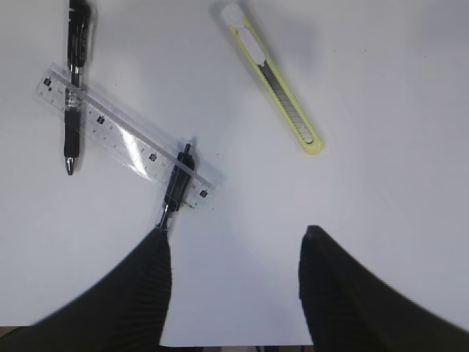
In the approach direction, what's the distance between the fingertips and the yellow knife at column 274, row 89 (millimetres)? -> 170 millimetres.
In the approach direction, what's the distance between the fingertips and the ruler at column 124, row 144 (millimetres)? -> 171 millimetres.
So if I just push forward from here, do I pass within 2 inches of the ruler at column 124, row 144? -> No.
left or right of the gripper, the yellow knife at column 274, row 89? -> Right.
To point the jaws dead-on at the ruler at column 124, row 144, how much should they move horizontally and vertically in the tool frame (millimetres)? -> 83 millimetres left / 33 millimetres down.
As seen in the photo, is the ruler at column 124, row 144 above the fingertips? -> Yes.
